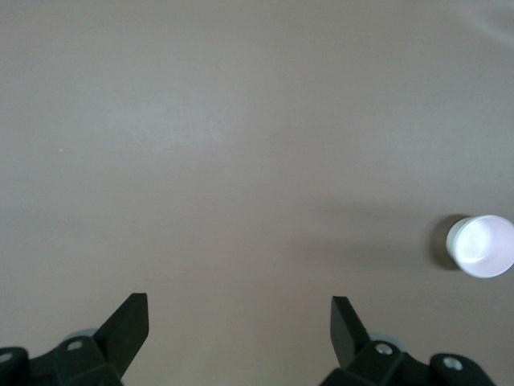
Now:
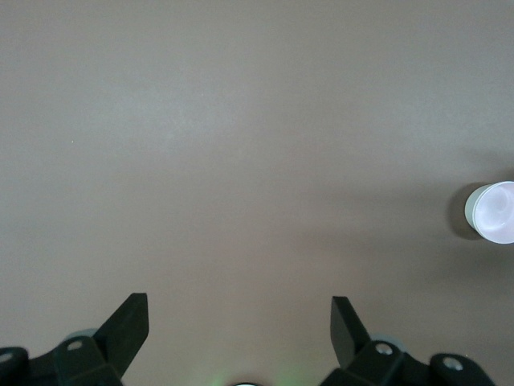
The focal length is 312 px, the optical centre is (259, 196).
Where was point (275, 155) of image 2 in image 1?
[261, 175]
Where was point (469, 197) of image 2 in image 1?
[452, 227]
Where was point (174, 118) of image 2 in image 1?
[164, 133]
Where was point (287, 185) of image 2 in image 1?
[272, 205]
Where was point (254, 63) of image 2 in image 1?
[246, 84]
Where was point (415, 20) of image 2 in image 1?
[405, 53]
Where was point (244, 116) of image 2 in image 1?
[233, 135]
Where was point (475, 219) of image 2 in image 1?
[455, 250]
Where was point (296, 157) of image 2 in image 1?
[282, 178]
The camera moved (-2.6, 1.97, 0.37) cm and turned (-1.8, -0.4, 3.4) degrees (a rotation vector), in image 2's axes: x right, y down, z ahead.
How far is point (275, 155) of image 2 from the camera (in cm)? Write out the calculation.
Match in image 1: (261, 175)
Lens distortion: small
Corrected for the turn = (261, 175) rotated by (1.8, 0.4, -3.4) degrees = (262, 165)
Parallax in x = 262 − 275 = -13 px
Pixels from centre = 262 − 259 = 3 px
Depth = (focal length × move right − pixels from centre × move ahead) / parallax = (312 × (-2.6) − 3 × 0.37) / (-13) = (-811.2 − 1.11) / (-13) = -812.31 / (-13) = 62.5 cm
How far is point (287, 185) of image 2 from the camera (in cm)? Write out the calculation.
Match in image 1: (272, 205)
Lens distortion: small
Corrected for the turn = (272, 205) rotated by (1.8, 0.4, -3.4) degrees = (274, 194)
Parallax in x = 274 − 287 = -13 px
Pixels from centre = 274 − 259 = 15 px
Depth = (focal length × move right − pixels from centre × move ahead) / parallax = (312 × (-2.6) − 15 × 0.37) / (-13) = (-811.2 − 5.55) / (-13) = -816.75 / (-13) = 62.8 cm
